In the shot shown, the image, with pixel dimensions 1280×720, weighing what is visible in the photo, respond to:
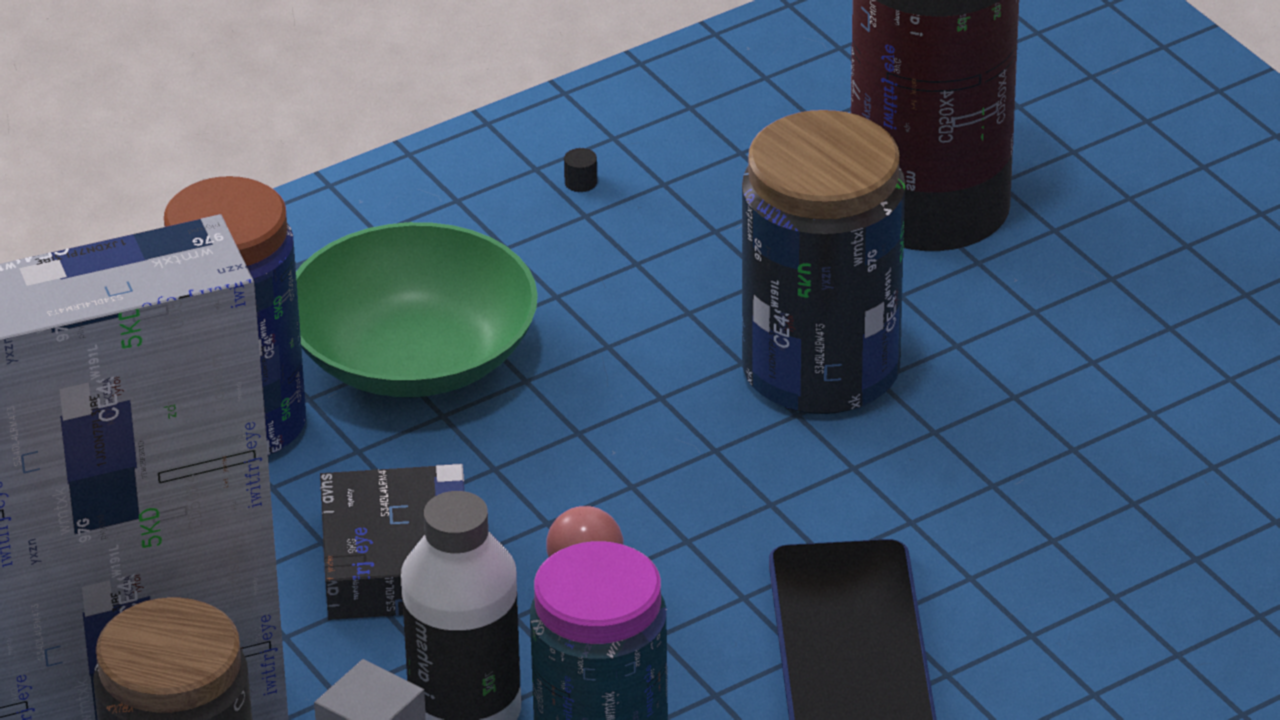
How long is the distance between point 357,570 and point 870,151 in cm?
33.7

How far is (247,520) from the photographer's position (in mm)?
2333

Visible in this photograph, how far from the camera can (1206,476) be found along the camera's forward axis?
255.2 cm

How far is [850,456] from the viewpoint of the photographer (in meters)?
2.568

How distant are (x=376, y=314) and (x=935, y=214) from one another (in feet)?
0.999

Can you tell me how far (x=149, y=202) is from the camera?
411.6 cm

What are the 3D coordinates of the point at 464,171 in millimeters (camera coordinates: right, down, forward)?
(-97, -104, 2760)

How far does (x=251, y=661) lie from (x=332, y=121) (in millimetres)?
1846

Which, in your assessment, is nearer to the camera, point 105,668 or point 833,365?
point 105,668

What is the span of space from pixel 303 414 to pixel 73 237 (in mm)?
1535

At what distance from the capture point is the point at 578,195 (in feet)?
8.996

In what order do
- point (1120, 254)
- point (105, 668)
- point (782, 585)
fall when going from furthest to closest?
point (1120, 254)
point (782, 585)
point (105, 668)

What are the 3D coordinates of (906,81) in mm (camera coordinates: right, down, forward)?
(140, -147, 2632)

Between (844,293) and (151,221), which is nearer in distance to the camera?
(844,293)

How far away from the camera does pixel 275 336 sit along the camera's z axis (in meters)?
2.524

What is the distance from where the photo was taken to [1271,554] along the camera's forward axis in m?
2.505

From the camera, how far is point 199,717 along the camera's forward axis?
2237 mm

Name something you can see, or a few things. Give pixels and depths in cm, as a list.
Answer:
- cap [580, 170]: 273.5 cm
- bottle [462, 614]: 235.3 cm
